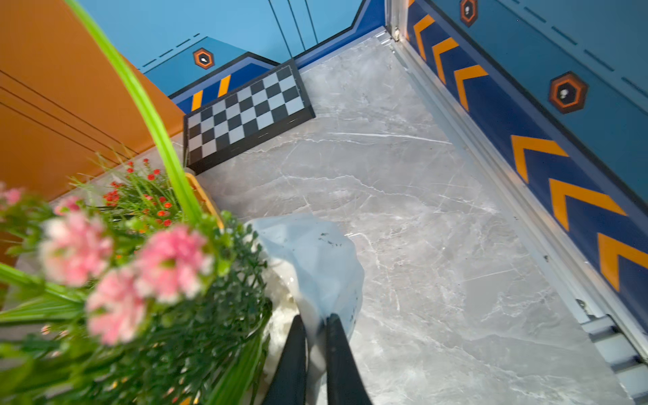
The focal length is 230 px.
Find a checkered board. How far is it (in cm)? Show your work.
Position in the image: (266, 107)
Opposite edges: (184, 146), (304, 88)
Size in pixels = √((304 - 184)² + (146 - 88)²) = 133 px
Actual size ≈ 31.2 cm
Depth = focal length · actual size / size in pixels = 230 · 31.2 / 133 = 54.0 cm
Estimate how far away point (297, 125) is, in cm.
51.2
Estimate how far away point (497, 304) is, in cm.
29.9
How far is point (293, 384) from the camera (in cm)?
6.2
